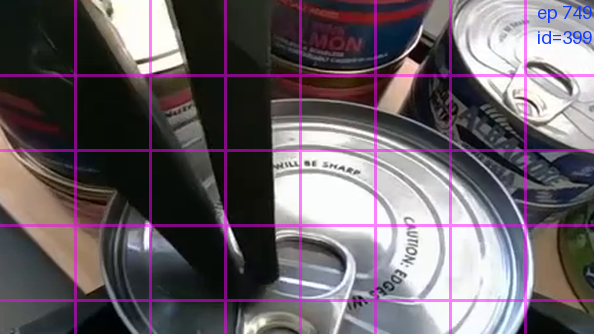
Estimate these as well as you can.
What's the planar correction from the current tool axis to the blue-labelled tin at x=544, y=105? 0.074 m right and 0.044 m up
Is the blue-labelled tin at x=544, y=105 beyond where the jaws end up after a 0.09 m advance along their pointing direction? no
